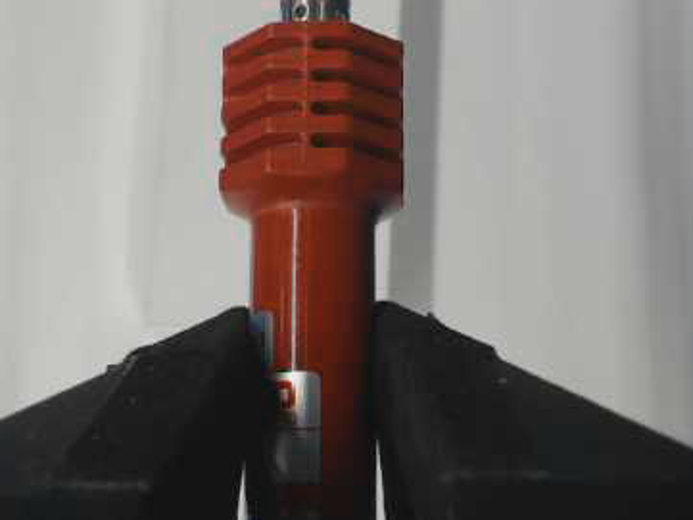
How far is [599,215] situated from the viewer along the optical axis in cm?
31.3

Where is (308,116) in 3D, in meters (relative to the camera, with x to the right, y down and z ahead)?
(-0.005, -0.018, 0.156)

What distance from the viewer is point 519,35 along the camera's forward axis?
1.041 feet

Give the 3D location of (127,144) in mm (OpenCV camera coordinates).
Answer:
(-53, -28, 300)

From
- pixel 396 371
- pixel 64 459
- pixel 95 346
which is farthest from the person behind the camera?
pixel 95 346

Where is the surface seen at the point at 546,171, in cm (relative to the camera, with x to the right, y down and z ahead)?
(5.0, -2.2, 31.3)

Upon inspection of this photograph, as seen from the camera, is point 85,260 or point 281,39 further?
point 85,260

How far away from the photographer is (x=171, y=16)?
0.971 feet

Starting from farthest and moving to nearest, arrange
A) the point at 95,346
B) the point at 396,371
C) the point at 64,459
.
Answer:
1. the point at 95,346
2. the point at 396,371
3. the point at 64,459

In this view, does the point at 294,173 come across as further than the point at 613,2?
No

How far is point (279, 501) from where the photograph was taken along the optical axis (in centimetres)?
14.8

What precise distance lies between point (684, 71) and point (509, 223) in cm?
6.1

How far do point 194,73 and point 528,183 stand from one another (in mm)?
87

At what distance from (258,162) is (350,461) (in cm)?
3.9

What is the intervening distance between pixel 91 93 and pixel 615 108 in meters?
0.130

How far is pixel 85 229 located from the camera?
0.297m

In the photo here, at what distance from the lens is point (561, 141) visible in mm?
314

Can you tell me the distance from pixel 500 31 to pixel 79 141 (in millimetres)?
108

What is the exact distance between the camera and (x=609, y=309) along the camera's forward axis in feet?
1.014

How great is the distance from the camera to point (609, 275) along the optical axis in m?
0.311

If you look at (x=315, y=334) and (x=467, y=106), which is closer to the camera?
(x=315, y=334)

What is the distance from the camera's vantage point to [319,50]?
158 millimetres
